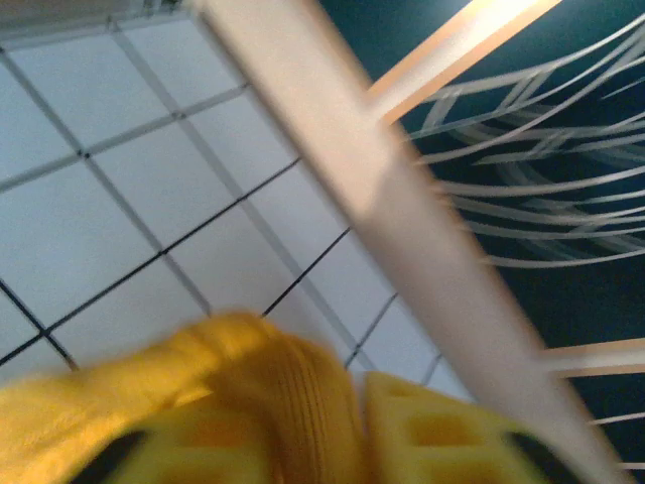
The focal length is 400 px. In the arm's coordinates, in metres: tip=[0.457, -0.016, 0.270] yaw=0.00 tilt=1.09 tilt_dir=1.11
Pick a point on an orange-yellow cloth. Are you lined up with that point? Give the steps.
Orange-yellow cloth: pixel (298, 407)
Spot straight below the gripper: (326, 389)
Gap right in the image ≈ -0.012 m
Gap up in the image ≈ -0.005 m
Image right, in the arm's axes = (cos(yaw), sin(yaw)) = (cos(0.00), sin(0.00)) = (1.000, 0.000)
Image up, in the arm's axes = (-sin(yaw), cos(yaw)) = (0.000, 1.000)
Move = gap right * image right + gap up * image up = -0.012 * (1.000, 0.000) + (-0.005) * (0.000, 1.000) = (-0.012, -0.005) m
Goal = tip + move = (0.457, -0.016) + (-0.012, -0.005) = (0.445, -0.021) m
Length of the move = sqrt((-0.012)^2 + (-0.005)^2) = 0.013 m
Lined up (within 0.02 m)? 0.013 < 0.02, so yes
